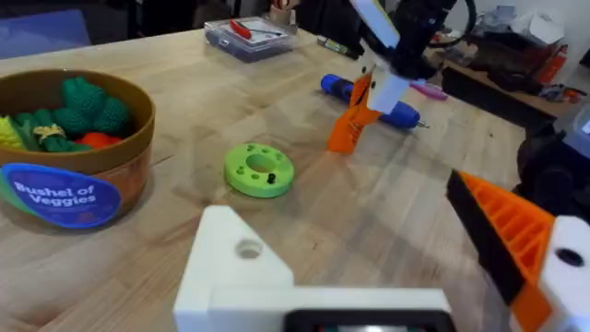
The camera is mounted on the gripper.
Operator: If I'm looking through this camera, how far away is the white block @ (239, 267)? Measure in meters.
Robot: 0.098 m
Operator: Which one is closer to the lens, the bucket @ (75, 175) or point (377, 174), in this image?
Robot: the bucket @ (75, 175)
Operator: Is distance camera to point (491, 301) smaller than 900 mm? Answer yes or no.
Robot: yes
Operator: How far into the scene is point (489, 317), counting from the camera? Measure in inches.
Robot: 13.8 in
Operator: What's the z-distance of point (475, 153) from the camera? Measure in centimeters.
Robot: 65.5 cm
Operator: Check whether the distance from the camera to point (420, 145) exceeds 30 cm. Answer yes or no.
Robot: yes
